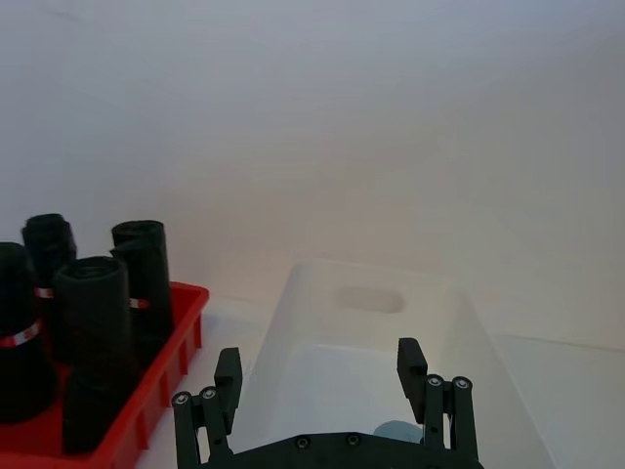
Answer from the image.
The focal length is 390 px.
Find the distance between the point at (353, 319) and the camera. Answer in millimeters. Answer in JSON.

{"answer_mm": 460}

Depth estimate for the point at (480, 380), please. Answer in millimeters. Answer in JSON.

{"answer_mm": 334}

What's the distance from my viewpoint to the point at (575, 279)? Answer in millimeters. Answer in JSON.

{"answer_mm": 486}

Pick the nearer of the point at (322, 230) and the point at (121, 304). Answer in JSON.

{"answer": "point at (121, 304)"}

